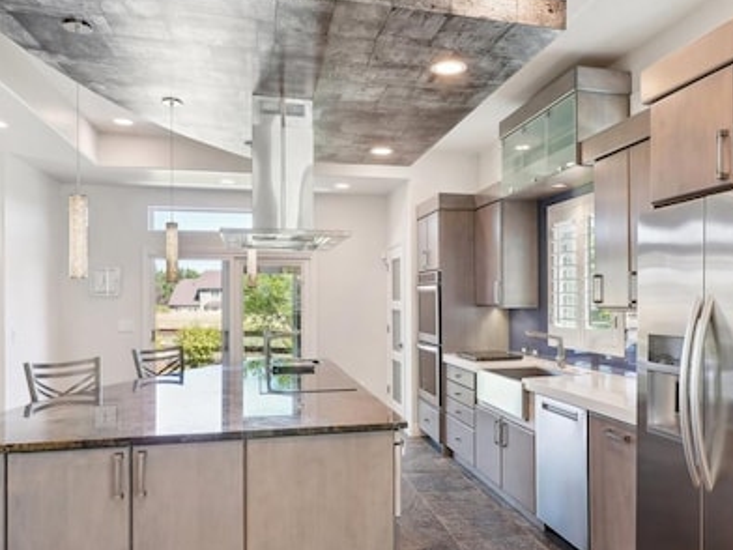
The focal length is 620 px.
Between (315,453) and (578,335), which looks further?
(578,335)

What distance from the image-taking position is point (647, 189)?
2861 millimetres

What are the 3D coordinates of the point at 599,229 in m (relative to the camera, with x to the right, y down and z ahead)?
(1.30, -0.26, 3.35)

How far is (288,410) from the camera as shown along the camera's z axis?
9.41 feet

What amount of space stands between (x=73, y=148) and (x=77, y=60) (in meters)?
2.42

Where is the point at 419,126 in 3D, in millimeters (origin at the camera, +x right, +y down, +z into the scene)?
(378, -1017, 4275)

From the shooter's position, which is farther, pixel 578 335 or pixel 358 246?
pixel 358 246

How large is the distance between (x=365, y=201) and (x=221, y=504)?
5411 mm

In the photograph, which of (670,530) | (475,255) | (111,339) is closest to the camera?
(670,530)

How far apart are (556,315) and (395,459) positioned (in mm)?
2484

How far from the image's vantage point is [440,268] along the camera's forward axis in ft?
17.7

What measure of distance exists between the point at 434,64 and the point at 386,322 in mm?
4658

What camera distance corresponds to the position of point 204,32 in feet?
9.25

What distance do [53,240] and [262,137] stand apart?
3.82m

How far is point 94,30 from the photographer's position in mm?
2829

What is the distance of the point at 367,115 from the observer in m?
4.04

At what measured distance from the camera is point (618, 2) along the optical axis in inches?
118

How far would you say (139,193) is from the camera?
7.17 metres

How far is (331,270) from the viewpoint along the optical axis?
24.4ft

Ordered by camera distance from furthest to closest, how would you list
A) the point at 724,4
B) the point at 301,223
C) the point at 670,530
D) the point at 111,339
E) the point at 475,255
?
the point at 111,339, the point at 475,255, the point at 301,223, the point at 724,4, the point at 670,530

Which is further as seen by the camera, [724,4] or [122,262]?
[122,262]

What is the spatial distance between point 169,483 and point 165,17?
187 centimetres

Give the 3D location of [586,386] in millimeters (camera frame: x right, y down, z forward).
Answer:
(1226, 620, 3323)
